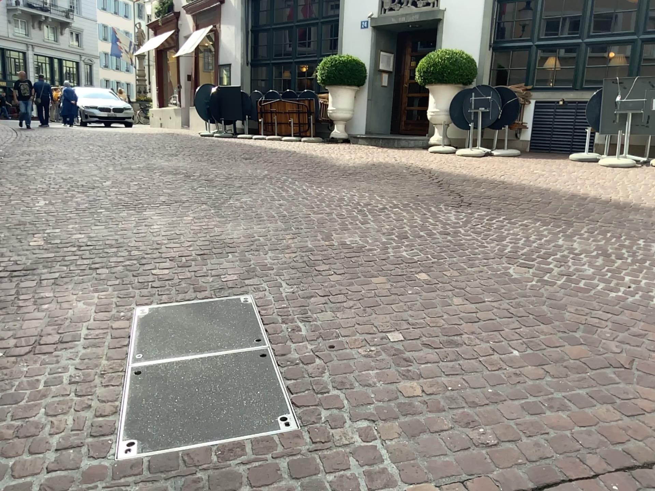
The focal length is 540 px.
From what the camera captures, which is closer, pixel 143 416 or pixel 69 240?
pixel 143 416

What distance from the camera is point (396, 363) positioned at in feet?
8.15

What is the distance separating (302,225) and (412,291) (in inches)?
64.0

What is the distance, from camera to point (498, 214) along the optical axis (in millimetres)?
4980

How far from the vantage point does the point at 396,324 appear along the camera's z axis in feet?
9.38

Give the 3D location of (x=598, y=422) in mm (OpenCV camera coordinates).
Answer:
(1057, 673, 2076)

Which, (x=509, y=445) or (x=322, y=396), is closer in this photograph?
(x=509, y=445)

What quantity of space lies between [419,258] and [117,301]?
2027 mm

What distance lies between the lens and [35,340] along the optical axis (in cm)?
267

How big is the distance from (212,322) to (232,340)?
24 centimetres

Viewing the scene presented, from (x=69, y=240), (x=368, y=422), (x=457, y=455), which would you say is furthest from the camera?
(x=69, y=240)

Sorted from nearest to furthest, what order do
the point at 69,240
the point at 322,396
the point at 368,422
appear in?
the point at 368,422 < the point at 322,396 < the point at 69,240

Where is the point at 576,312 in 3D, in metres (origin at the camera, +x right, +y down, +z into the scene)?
(1.40, 0.37, 3.01)

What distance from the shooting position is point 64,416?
6.86 feet

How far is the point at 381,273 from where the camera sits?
11.7ft

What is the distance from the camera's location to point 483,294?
325 cm

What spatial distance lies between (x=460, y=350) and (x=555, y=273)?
4.36ft

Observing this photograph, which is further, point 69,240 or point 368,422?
point 69,240

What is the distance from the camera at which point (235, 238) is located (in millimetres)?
4309

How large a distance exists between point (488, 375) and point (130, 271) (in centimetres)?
236

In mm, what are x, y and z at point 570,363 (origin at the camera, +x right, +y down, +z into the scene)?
(1138, 538, 2490)

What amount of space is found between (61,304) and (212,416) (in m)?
1.47

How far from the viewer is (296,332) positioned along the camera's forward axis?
9.09ft
